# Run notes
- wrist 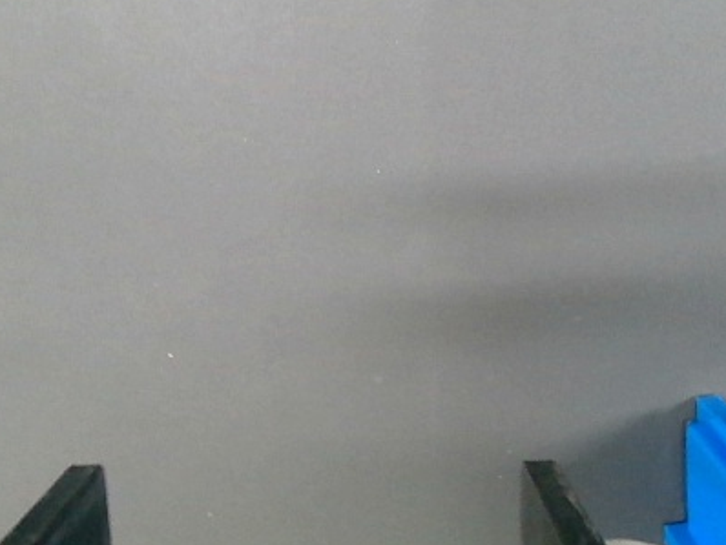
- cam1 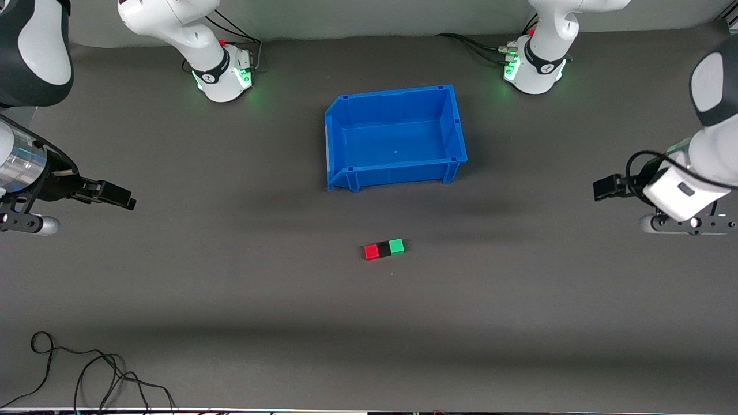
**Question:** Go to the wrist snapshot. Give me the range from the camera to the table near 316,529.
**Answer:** 0.591 meters.

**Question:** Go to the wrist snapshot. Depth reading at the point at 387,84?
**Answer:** 0.476 meters.

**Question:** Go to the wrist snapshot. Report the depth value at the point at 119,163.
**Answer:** 0.495 meters.

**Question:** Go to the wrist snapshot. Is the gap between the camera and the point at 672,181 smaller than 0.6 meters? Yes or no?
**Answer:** Yes.

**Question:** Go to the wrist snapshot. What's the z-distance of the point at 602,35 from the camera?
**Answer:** 0.465 meters.

